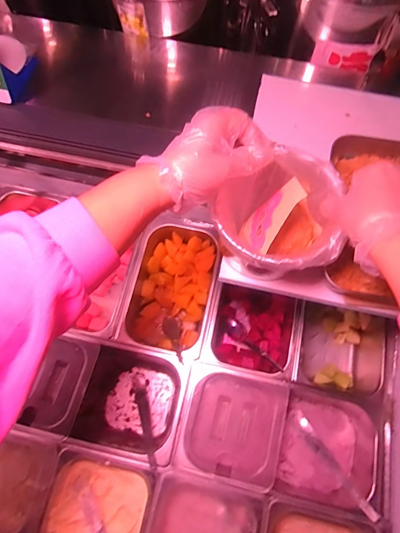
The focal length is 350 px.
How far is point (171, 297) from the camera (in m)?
0.665
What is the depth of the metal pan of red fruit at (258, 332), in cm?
68.9
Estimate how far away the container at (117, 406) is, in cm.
64.8
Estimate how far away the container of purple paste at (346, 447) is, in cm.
61.8
